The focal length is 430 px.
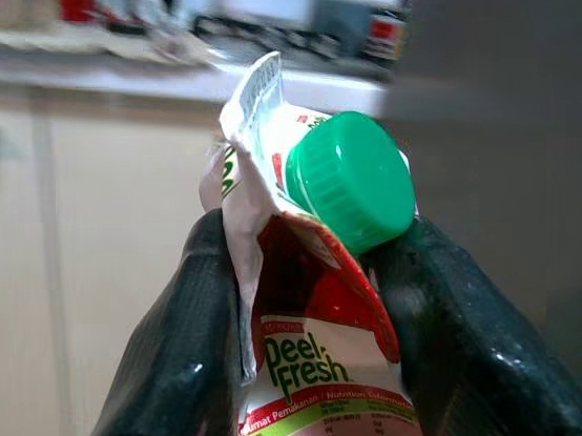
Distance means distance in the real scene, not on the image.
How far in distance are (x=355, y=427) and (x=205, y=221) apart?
0.173ft

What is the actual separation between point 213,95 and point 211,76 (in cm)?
2.0

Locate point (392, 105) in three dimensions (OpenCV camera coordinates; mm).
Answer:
(116, -130, 486)

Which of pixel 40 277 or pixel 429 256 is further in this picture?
pixel 40 277

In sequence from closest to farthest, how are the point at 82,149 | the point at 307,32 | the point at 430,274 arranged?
the point at 430,274
the point at 82,149
the point at 307,32

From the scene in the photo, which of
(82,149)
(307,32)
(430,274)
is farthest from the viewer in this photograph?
(307,32)

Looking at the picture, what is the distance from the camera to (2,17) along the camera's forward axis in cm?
42.6

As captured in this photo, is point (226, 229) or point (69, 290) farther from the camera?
point (69, 290)

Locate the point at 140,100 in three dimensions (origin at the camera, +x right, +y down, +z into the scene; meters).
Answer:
(-0.164, -0.127, 0.447)

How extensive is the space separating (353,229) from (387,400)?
39mm

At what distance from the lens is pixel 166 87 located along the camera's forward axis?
44.1 cm

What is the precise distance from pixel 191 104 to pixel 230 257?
1.377ft

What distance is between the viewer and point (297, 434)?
8.9 centimetres

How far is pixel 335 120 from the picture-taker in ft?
0.256

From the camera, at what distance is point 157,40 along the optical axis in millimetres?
437

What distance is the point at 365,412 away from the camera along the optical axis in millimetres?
90

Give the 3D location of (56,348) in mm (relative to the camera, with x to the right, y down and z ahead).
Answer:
(-322, 178, 572)

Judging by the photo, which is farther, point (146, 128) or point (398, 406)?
point (146, 128)

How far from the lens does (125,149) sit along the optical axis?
1.544ft

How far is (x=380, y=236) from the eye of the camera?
7.7 cm

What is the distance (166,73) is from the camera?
17.05 inches
